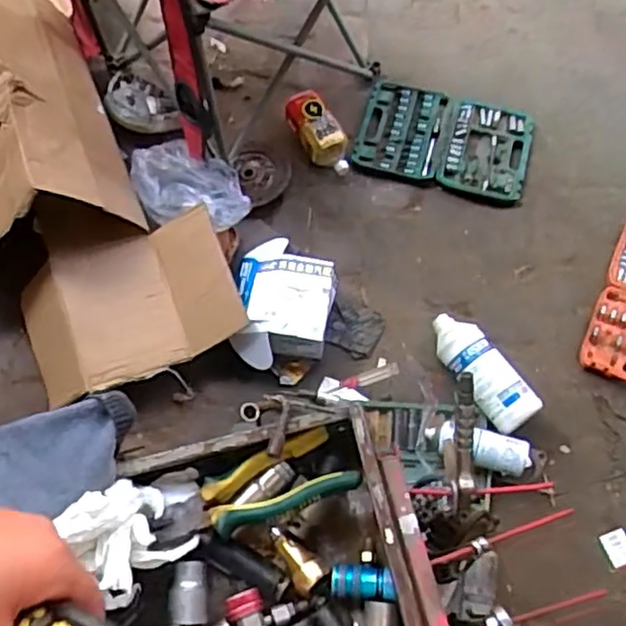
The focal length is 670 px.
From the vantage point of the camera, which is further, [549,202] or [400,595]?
[549,202]

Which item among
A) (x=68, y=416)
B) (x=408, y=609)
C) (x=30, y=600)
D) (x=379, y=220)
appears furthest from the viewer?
(x=379, y=220)

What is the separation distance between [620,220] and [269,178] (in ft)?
2.543

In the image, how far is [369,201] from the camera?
4.919 feet

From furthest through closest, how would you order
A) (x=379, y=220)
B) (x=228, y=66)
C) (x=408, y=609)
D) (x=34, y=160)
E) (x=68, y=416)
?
(x=228, y=66)
(x=379, y=220)
(x=34, y=160)
(x=68, y=416)
(x=408, y=609)

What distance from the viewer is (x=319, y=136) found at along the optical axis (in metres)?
1.522

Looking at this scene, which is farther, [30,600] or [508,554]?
[508,554]

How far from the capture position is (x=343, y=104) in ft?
5.251

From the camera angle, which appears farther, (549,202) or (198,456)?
(549,202)

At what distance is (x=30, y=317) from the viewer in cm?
135.6

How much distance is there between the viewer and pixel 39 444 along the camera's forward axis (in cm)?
54.8

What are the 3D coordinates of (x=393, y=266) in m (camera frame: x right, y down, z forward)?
(0.172, -0.099, 1.442)

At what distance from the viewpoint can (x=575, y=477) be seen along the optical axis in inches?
49.51

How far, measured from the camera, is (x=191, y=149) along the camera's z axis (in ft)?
4.731

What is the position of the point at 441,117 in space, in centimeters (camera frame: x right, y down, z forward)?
(30.0, -45.6, 156.5)

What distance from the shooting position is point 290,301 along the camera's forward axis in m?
1.296

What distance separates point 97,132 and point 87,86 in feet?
0.391

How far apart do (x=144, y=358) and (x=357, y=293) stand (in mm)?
451

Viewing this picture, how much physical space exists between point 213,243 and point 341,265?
0.288 metres

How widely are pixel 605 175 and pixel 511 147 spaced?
217 millimetres

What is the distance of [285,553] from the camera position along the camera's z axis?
1.850 ft

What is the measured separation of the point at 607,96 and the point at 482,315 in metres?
0.628

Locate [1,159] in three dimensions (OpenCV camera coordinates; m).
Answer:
(-0.566, -0.279, 1.219)
